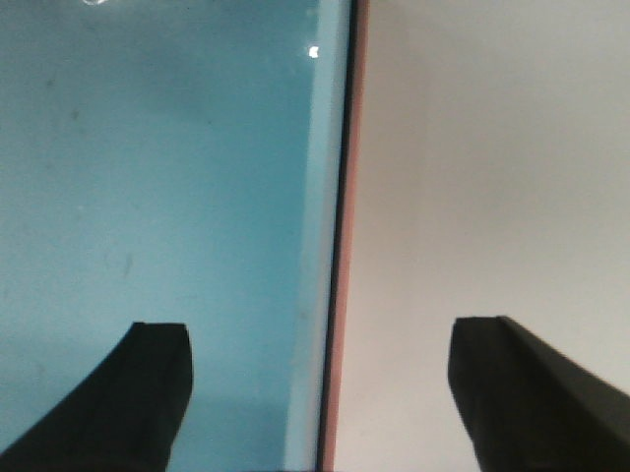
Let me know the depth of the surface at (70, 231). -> Looks like 8.8 in.
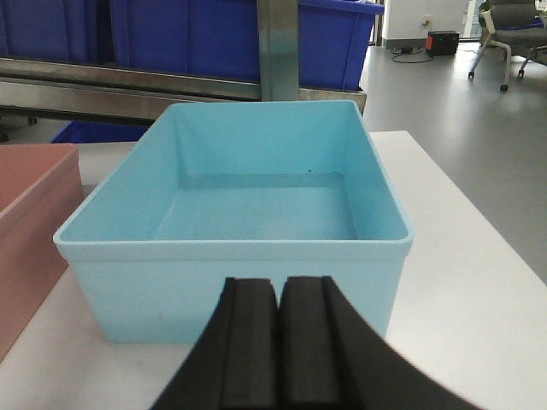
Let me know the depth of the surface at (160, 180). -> Looks like 19.0 in.
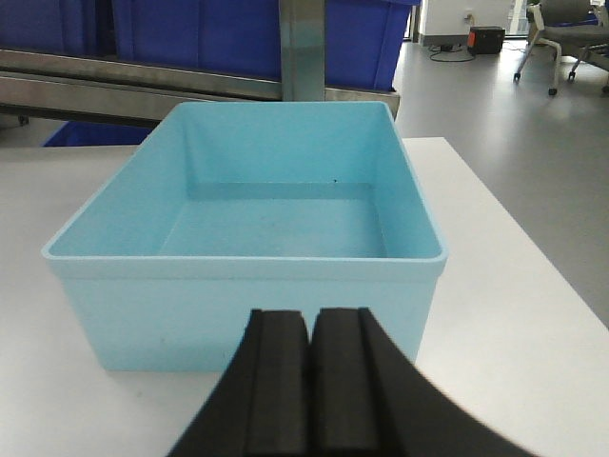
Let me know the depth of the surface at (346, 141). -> Looks like 21.3 in.
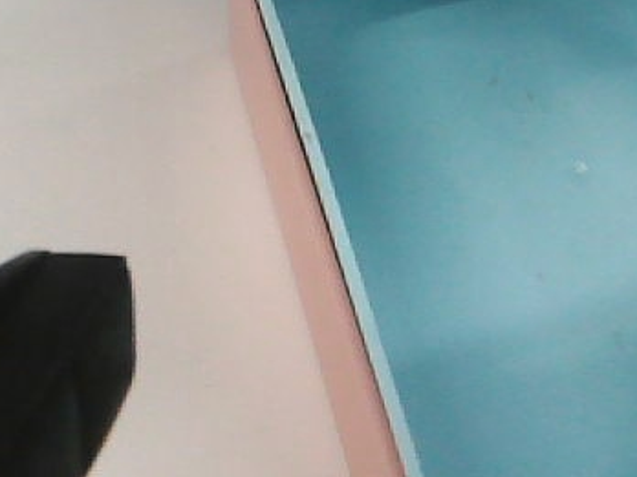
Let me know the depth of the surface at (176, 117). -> Looks like 16.9 in.
